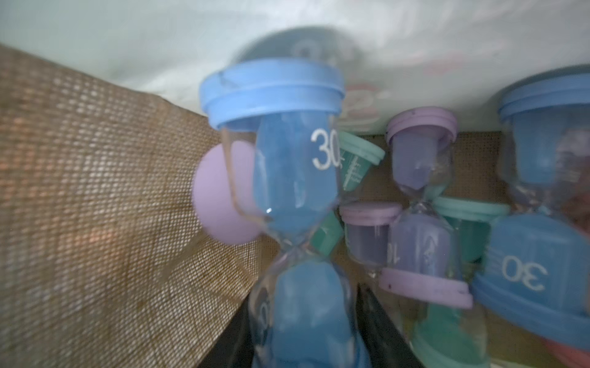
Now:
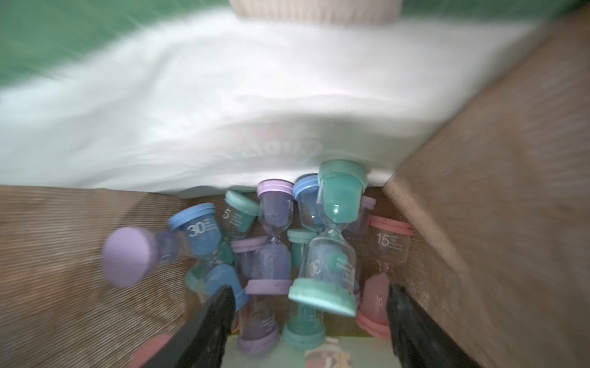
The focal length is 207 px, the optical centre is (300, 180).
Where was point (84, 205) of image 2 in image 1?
[131, 125]
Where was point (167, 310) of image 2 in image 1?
[244, 286]
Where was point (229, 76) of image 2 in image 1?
out of view
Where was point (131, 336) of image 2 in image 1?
[209, 325]
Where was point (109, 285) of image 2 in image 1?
[178, 258]
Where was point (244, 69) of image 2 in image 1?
out of view
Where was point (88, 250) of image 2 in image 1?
[145, 207]
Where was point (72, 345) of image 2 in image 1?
[138, 349]
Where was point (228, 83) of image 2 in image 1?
out of view
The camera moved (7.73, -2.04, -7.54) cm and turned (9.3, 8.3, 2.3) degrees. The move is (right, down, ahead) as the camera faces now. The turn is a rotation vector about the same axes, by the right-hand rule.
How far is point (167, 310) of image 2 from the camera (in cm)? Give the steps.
Match in image 1: (244, 286)
Lens distortion: small, but non-square pixels can throw off triangulation
Depth: about 22.2 cm
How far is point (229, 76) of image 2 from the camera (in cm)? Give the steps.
Match in image 1: out of view, so can't triangulate
Depth: about 6.4 cm
